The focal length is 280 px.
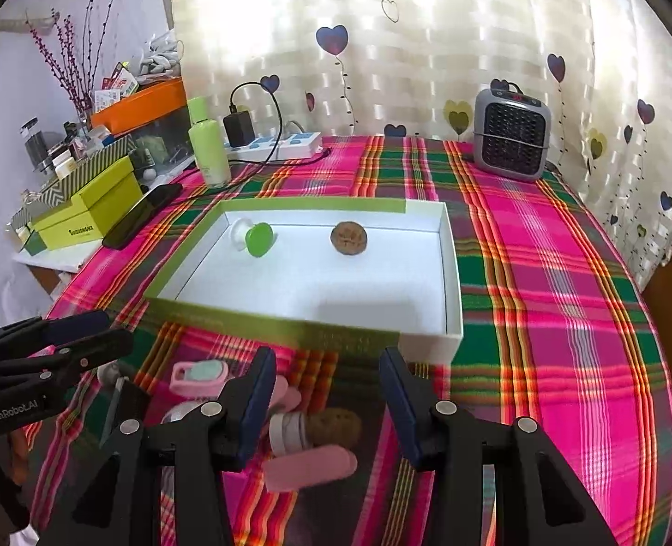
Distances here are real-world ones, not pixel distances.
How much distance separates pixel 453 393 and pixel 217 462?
0.145 metres

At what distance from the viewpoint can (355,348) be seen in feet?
0.570

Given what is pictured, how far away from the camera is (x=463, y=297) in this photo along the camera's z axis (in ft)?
0.686

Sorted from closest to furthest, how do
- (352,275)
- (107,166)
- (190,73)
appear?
(352,275), (107,166), (190,73)

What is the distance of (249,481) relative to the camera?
126 mm

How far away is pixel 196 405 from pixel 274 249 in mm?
166

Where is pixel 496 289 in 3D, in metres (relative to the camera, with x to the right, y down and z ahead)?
(0.134, 0.012, 0.210)

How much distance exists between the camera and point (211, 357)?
0.192 meters

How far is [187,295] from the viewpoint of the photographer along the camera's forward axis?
240 millimetres

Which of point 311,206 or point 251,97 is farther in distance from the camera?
point 251,97

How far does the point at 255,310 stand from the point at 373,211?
5.59 inches

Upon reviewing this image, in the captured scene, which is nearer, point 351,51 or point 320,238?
point 320,238

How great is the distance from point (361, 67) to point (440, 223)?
39.1 centimetres

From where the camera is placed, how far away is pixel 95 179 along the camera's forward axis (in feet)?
1.107

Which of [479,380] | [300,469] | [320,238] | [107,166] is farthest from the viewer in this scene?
[107,166]

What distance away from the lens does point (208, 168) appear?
387 mm

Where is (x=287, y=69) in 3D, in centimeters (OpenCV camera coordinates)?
(-9.8, -43.1, 48.2)

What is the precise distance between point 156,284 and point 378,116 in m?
0.499

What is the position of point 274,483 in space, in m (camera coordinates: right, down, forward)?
(-0.030, 0.106, 0.112)

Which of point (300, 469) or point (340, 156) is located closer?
point (300, 469)

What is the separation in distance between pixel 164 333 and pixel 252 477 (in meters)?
0.148

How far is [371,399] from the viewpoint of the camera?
161mm

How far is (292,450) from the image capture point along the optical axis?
123 mm
